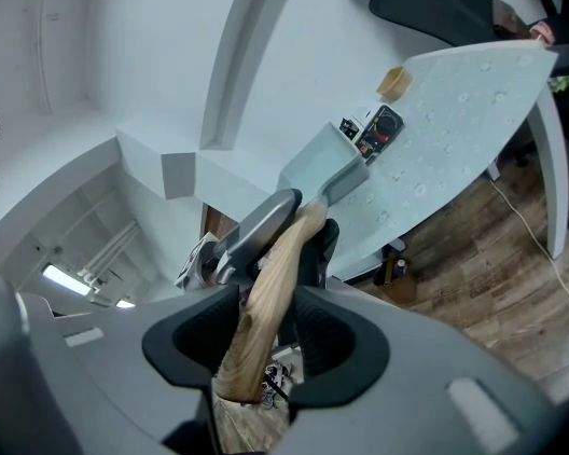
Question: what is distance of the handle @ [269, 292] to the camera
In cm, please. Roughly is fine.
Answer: It's about 11 cm away.

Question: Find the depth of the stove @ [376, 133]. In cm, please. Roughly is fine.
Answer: Around 33 cm.

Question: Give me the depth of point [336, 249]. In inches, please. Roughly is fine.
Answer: Looks like 15 in.

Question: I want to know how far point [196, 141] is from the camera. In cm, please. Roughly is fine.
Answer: Looks like 78 cm.

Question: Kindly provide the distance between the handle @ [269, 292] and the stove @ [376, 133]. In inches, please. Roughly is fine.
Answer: Looks like 16 in.

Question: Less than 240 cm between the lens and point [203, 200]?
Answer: Yes.

